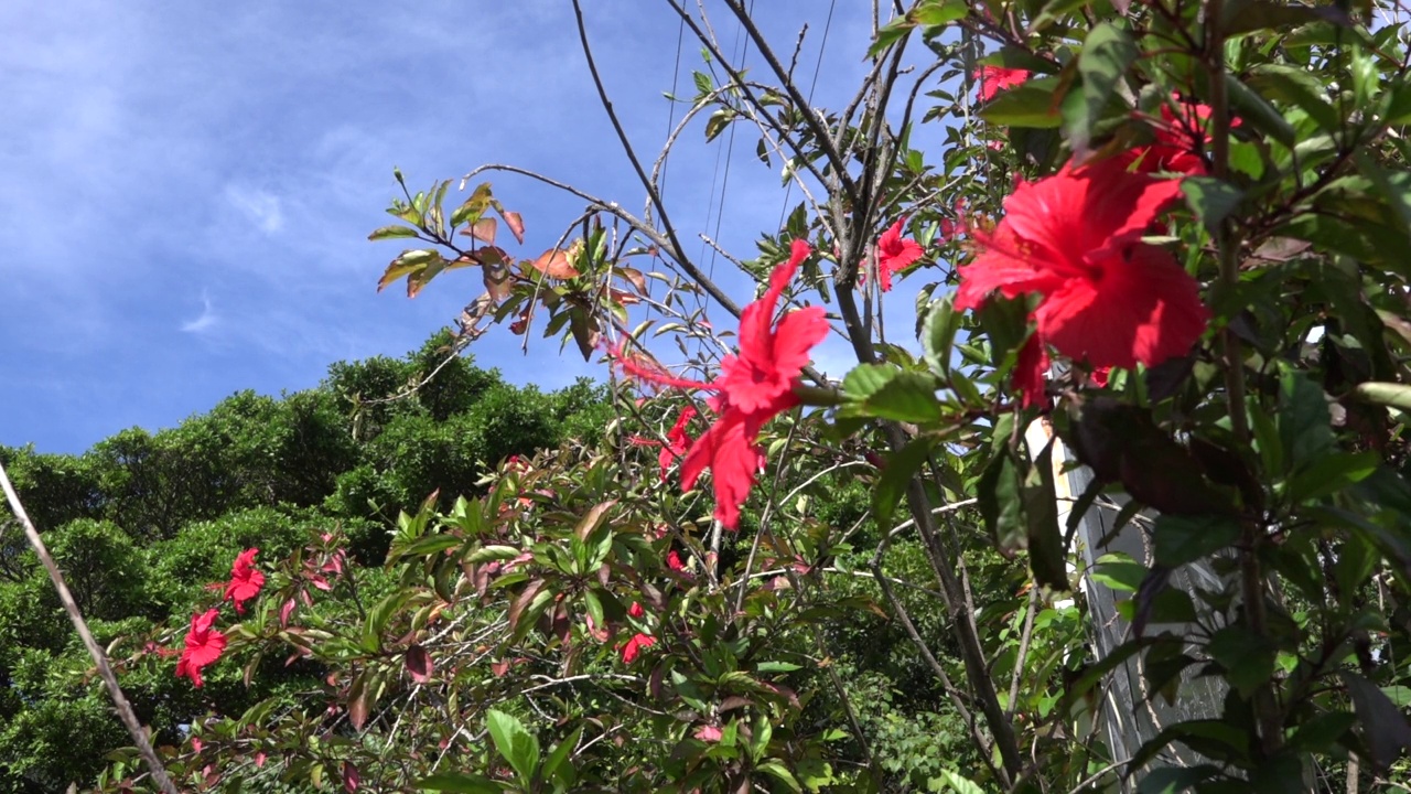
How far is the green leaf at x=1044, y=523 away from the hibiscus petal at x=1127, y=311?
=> around 9.1cm
